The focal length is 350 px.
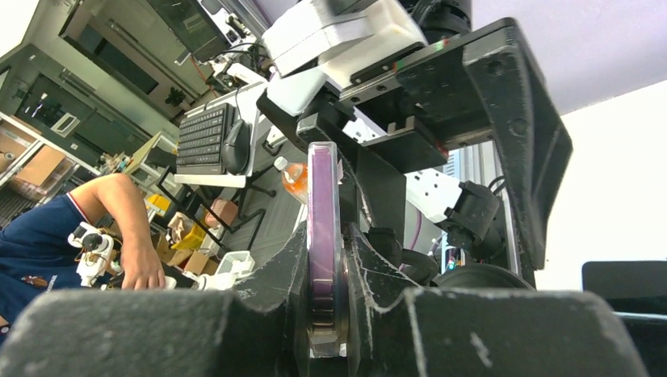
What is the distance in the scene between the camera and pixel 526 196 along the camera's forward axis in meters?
0.175

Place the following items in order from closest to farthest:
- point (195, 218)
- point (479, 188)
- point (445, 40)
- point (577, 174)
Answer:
point (445, 40) < point (479, 188) < point (577, 174) < point (195, 218)

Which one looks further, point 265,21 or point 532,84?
point 265,21

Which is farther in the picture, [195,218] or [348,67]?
[195,218]

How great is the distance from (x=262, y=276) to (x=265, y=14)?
28.04 inches

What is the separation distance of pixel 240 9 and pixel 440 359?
2.449ft

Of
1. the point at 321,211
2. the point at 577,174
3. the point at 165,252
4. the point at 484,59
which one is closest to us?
the point at 321,211

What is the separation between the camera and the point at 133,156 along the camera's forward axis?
469.7 cm

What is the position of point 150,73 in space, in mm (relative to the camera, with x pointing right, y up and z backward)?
(-2557, 1603, -4843)

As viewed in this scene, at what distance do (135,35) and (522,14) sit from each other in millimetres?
5223

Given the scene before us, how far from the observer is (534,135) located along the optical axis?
17.1 centimetres

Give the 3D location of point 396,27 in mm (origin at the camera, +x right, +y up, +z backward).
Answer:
(31, 78, -169)

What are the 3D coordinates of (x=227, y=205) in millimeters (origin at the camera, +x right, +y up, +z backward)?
(-954, -153, -3134)

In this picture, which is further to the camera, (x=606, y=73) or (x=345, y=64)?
(x=606, y=73)

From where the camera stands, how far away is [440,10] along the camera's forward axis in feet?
0.741

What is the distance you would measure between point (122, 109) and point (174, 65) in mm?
949

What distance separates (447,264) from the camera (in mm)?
624

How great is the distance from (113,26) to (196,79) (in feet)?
3.801

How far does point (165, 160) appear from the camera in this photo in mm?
2668

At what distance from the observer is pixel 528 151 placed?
6.64 inches

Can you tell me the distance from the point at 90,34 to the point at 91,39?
2.63 inches

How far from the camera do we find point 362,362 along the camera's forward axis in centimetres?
6.2

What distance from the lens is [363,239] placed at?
11.7 centimetres
